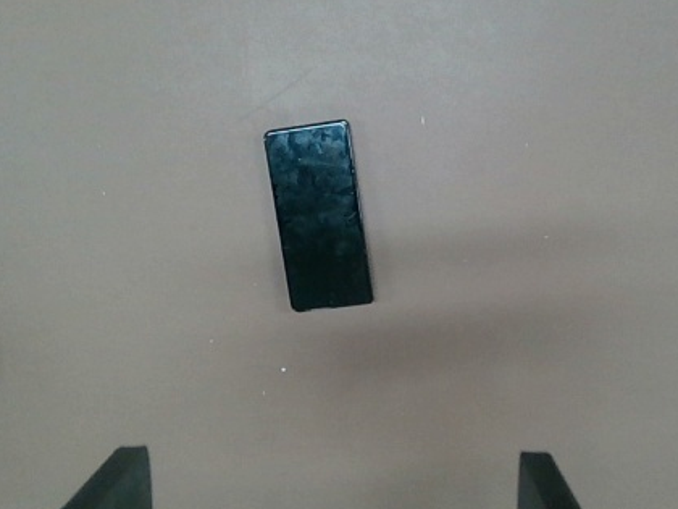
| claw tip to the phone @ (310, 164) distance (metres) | 0.388 |
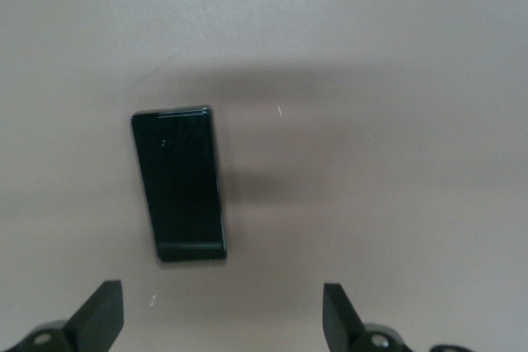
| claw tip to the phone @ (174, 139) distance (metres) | 0.167 |
